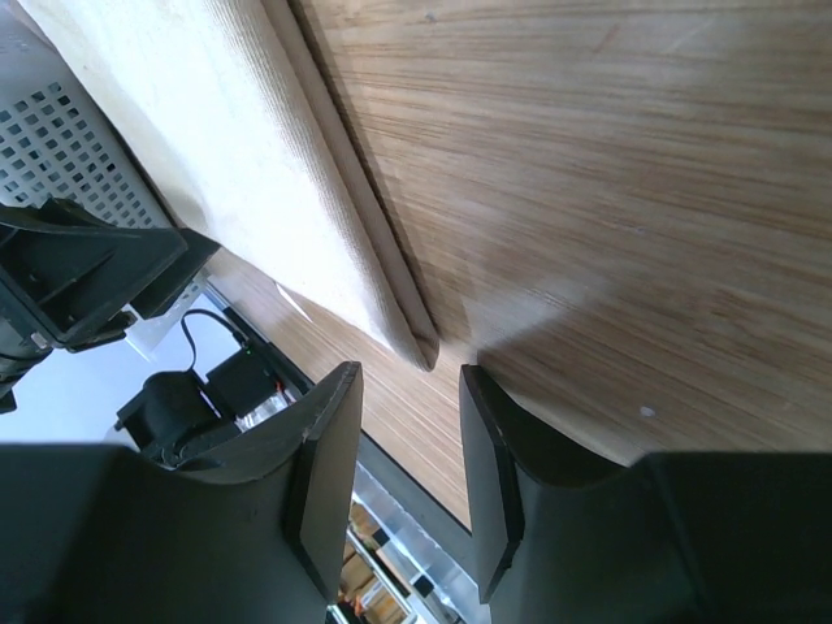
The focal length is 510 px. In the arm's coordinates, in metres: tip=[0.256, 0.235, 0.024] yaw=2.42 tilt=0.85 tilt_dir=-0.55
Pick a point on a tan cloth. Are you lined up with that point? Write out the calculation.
Tan cloth: pixel (209, 85)
Spot straight below the gripper: (423, 360)
Gap right in the picture: about -0.082 m
Gap up in the picture: about 0.052 m
Picture right, in the arm's axes = (cos(yaw), sin(yaw)) = (cos(2.42), sin(2.42)) = (-0.751, 0.661)
Picture up, in the arm's axes = (-sin(yaw), cos(yaw)) = (-0.661, -0.751)
Move = gap right * picture right + gap up * picture up = -0.082 * (-0.751, 0.661) + 0.052 * (-0.661, -0.751) = (0.027, -0.093) m
New position = tip + move = (0.256, 0.235) + (0.027, -0.093) = (0.283, 0.142) m
Length of the move = sqrt(0.027^2 + (-0.093)^2) = 0.097 m
Lined up (within 0.02 m)? 0.097 >= 0.02, so no
